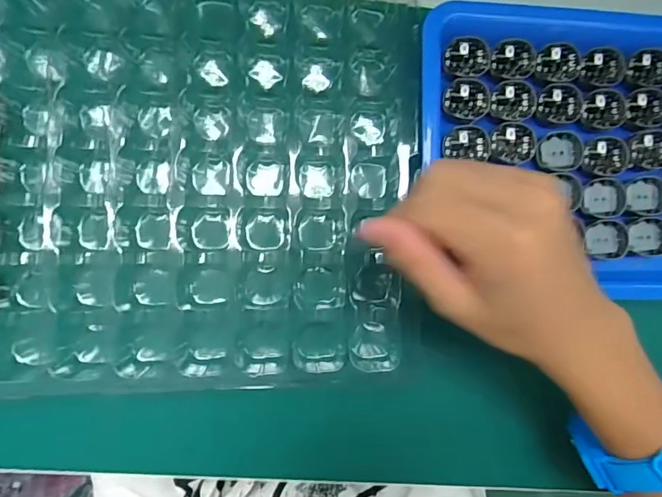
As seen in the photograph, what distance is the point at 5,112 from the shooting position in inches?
10.56

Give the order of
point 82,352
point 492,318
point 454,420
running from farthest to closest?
point 454,420
point 82,352
point 492,318

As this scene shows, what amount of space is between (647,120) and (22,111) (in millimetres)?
374

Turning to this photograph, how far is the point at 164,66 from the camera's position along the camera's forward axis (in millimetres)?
284

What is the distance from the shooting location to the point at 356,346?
0.937 ft

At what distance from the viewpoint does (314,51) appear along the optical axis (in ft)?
0.946

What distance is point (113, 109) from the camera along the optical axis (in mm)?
274

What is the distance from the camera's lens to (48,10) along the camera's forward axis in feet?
0.899

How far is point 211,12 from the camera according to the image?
29.1 cm

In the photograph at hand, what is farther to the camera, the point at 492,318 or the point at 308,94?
the point at 308,94

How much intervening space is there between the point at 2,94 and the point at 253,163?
5.50 inches

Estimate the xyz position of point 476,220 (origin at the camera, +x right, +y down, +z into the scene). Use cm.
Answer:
(5.6, -1.1, 18.0)

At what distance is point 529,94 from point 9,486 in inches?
31.01

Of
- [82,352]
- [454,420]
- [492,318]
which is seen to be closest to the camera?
[492,318]

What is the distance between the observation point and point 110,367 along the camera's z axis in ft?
0.894

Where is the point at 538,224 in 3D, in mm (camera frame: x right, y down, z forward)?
(82, -9, 182)

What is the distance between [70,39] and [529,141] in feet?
0.908

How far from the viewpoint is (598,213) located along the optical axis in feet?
0.949

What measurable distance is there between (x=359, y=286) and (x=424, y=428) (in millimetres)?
103

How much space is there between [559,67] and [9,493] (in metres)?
0.816

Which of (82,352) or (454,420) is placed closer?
(82,352)

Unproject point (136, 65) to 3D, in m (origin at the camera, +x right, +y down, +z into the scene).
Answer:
(-0.113, -0.107, 0.279)
